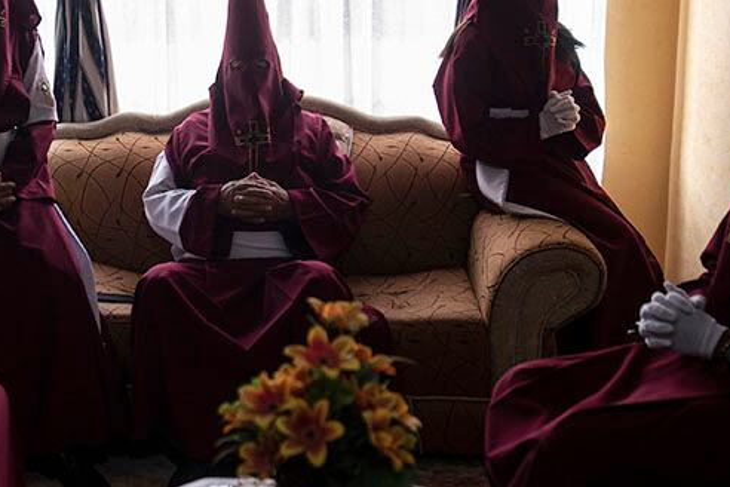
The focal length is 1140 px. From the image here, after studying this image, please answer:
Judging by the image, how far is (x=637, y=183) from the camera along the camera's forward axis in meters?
4.49

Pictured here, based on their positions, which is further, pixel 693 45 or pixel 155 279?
pixel 693 45

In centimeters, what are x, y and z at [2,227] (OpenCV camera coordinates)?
(-98, -4, 300)

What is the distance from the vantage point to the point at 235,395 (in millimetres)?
3117

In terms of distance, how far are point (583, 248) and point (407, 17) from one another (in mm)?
1354

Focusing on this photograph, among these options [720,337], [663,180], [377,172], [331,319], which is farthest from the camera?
[663,180]

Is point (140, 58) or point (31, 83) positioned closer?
point (31, 83)

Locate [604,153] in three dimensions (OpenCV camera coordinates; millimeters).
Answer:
(897, -346, 4452)

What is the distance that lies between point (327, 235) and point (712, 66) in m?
1.59

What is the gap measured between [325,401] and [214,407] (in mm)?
1330

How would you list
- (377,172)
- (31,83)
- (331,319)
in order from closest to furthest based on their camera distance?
(331,319)
(31,83)
(377,172)

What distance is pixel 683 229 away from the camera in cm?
437

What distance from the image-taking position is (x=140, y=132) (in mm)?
3844

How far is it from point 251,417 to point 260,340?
1.25 metres

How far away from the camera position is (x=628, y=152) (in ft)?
14.6

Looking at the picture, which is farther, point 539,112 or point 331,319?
point 539,112

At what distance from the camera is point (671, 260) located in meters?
4.50

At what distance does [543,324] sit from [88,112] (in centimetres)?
183

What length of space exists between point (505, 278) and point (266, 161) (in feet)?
2.60

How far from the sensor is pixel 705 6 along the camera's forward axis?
4123 millimetres

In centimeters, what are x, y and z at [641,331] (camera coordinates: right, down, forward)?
(57, 18, 249)

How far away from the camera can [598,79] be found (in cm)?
437

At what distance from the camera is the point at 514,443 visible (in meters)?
2.43
